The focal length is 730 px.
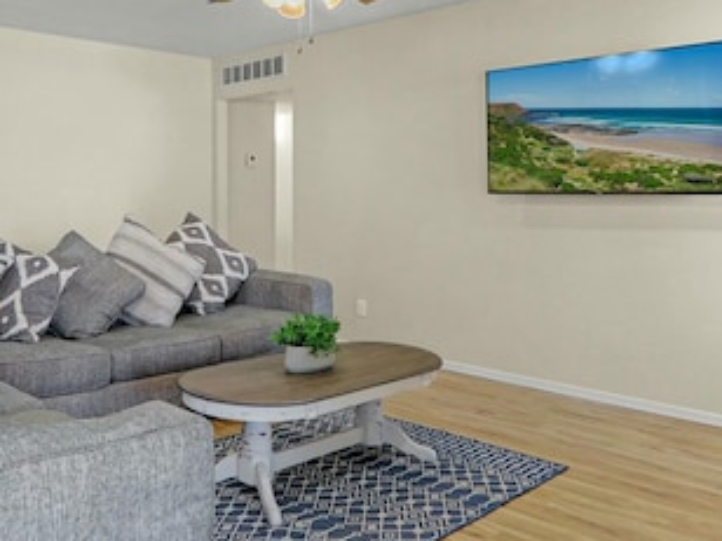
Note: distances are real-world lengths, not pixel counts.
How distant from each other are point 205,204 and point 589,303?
327 centimetres

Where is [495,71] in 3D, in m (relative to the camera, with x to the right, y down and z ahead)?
(0.80, -1.23, 4.60)

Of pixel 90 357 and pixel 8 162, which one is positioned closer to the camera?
pixel 90 357

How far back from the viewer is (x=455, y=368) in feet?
16.5

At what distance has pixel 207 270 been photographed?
419cm

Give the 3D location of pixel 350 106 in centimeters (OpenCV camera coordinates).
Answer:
(-9, -121, 538)

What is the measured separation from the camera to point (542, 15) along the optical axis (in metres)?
4.47

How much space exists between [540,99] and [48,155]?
3406 millimetres

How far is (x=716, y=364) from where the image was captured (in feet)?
13.6

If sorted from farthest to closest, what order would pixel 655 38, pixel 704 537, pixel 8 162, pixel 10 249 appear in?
pixel 8 162 > pixel 655 38 > pixel 10 249 > pixel 704 537

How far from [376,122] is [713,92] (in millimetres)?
2100

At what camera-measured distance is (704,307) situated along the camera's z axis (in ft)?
13.6

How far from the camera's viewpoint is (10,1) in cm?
412

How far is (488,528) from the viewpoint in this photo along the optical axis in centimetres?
278

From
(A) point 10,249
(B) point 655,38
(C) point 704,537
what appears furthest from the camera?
(B) point 655,38

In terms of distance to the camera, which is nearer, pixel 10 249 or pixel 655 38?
pixel 10 249

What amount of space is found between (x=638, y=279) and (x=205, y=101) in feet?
12.3

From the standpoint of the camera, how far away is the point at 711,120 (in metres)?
3.93

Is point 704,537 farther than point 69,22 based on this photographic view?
No

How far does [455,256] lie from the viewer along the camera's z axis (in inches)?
196

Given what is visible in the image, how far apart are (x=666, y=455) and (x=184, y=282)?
95.2 inches

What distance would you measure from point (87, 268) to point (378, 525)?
6.21 feet

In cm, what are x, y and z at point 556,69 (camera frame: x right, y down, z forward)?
(108, -116, 436)
